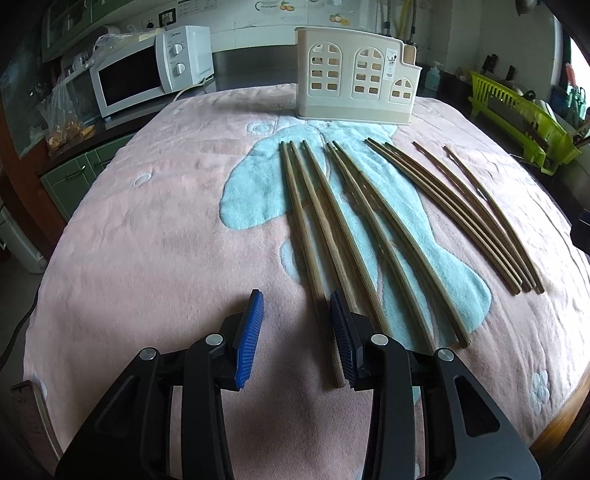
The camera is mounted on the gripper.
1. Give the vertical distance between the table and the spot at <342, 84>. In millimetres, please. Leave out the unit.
57
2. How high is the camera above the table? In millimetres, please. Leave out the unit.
121
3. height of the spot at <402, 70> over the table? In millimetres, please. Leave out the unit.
94
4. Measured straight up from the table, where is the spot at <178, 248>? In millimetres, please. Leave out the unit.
0
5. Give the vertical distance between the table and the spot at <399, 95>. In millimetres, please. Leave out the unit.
50
